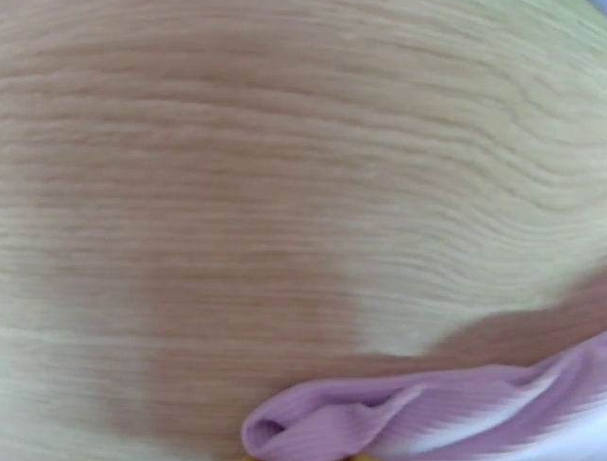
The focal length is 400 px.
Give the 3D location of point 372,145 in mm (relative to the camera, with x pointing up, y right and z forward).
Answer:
(16, 13, 75)

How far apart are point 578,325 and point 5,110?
15.8cm

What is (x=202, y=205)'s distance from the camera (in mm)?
73

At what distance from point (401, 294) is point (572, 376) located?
6.9cm

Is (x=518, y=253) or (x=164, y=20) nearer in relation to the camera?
(x=164, y=20)

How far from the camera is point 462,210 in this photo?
81 mm

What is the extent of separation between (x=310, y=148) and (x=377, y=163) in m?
0.01

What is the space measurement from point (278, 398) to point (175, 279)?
0.113 feet

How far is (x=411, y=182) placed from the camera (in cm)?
7.8

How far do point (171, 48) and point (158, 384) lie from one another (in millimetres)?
70

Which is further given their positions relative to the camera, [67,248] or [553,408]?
[553,408]

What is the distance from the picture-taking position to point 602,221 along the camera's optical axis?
0.09 metres

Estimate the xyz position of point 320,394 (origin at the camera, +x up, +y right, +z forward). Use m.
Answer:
(-0.036, 0.004, 0.084)

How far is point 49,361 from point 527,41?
134mm

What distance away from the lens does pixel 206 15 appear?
0.07 meters

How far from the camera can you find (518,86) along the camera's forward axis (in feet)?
0.25

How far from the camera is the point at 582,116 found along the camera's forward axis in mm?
80

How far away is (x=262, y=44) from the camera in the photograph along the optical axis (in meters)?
0.07

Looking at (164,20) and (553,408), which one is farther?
(553,408)

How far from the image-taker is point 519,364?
0.308 ft

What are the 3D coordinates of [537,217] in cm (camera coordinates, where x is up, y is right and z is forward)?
(0.4, 5.6, 8.4)
